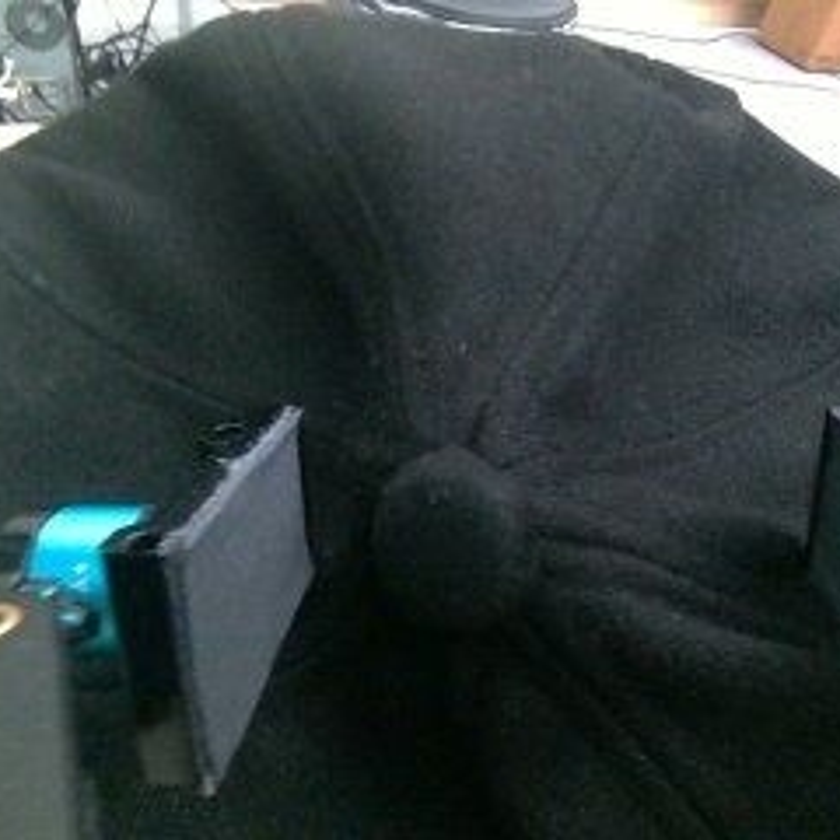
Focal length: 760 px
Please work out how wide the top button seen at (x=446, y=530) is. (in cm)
1.6 centimeters
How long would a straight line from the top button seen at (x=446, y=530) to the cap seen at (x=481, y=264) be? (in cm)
4.0 centimeters
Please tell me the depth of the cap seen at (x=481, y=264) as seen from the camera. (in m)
0.103 meters
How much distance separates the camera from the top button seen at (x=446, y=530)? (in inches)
3.2 inches
